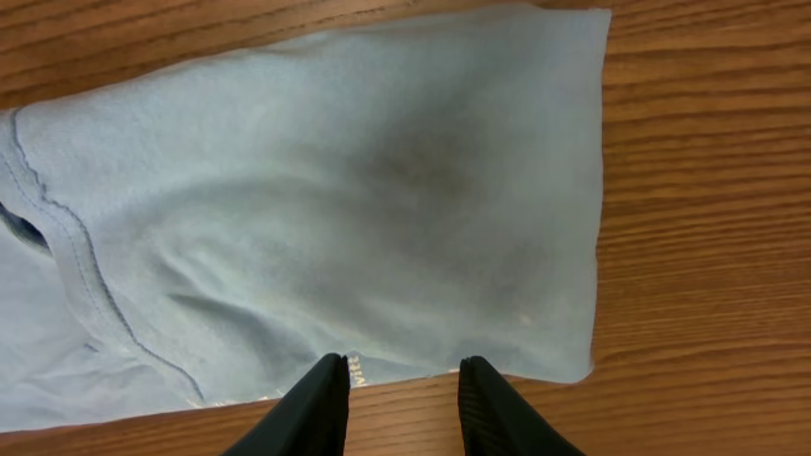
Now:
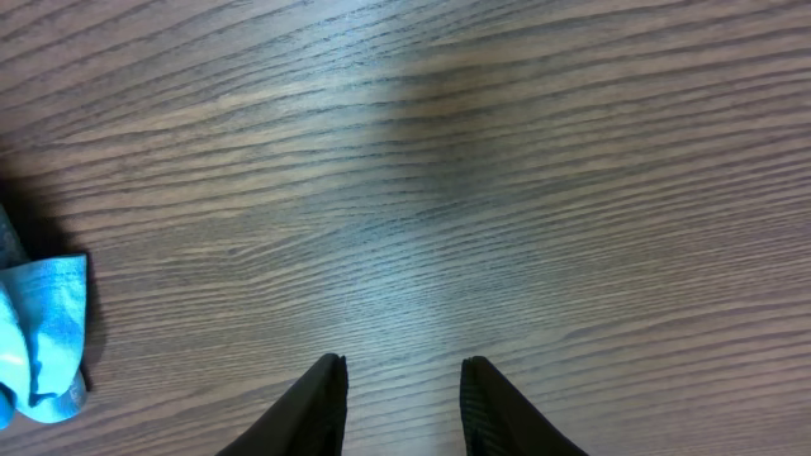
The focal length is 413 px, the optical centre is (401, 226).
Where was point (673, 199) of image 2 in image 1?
[728, 233]
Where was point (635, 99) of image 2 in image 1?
[709, 134]
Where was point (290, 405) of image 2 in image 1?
on the gripper
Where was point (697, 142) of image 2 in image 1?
[760, 180]
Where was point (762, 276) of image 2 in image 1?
[800, 315]
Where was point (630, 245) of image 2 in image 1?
[681, 273]
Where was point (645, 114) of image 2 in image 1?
[716, 149]
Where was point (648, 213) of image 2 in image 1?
[702, 244]
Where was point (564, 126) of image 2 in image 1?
[638, 152]
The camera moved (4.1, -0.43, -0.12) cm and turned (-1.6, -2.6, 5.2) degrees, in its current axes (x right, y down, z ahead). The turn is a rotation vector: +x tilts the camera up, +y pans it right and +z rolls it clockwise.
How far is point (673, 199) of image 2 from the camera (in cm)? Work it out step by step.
Same point in image 1: (728, 233)
Lens distortion: small
Without the rotation = (728, 233) rotated by (1.6, 2.6, -5.2) degrees = (759, 190)
Parallax in x = 759 - 673 = 86 px
Pixels from centre = 759 - 401 = 358 px
Depth = (focal length * move right - pixels from centre * move ahead) / parallax = (413 * 4.1 - 358 * (-0.12)) / 86 = (1693.3 - (-42.96)) / 86 = 1736.26 / 86 = 20.2 cm
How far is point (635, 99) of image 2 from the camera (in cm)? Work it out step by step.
Same point in image 1: (709, 134)
Lens distortion: small
Without the rotation = (709, 134) rotated by (1.6, 2.6, -5.2) degrees = (731, 89)
Parallax in x = 731 - 635 = 96 px
Pixels from centre = 731 - 401 = 330 px
Depth = (focal length * move right - pixels from centre * move ahead) / parallax = (413 * 4.1 - 330 * (-0.12)) / 96 = (1693.3 - (-39.6)) / 96 = 1732.9 / 96 = 18.1 cm
